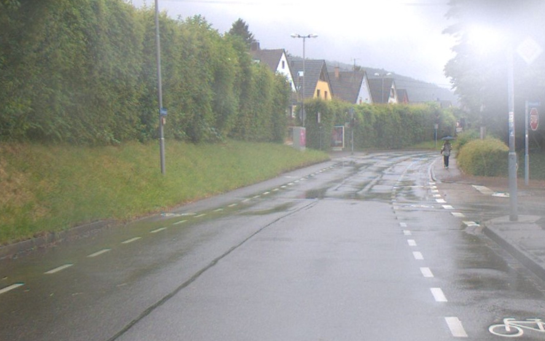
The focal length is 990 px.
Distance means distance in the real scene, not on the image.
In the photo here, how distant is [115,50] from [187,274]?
63.1 ft

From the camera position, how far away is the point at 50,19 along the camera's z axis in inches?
976

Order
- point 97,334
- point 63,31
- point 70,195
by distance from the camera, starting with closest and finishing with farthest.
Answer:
1. point 97,334
2. point 70,195
3. point 63,31

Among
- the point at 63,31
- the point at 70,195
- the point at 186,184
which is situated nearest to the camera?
the point at 70,195

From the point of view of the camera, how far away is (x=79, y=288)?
445 inches

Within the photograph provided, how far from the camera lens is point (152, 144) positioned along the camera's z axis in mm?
34393

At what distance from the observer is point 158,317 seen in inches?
351

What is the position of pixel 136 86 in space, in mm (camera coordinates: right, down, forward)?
(-4505, -2670, 33360)

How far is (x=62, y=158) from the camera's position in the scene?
2576cm

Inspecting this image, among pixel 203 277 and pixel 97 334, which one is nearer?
pixel 97 334

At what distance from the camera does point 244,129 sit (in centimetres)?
5610

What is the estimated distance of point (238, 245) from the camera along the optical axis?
598 inches

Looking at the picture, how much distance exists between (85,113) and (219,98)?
63.7 ft

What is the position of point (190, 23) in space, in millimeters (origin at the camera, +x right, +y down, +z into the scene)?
(-3602, -6178, 43922)

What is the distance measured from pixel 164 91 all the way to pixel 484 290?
27061 millimetres

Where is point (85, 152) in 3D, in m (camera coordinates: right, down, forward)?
(-5.04, -0.46, 27.31)

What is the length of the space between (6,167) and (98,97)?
875 cm

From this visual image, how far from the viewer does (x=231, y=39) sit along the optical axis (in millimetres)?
48436

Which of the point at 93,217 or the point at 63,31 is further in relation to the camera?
the point at 63,31

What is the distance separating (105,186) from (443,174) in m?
23.0

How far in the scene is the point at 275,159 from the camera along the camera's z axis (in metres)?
50.4

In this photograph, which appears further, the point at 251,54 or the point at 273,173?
the point at 251,54

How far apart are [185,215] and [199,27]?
16684 mm
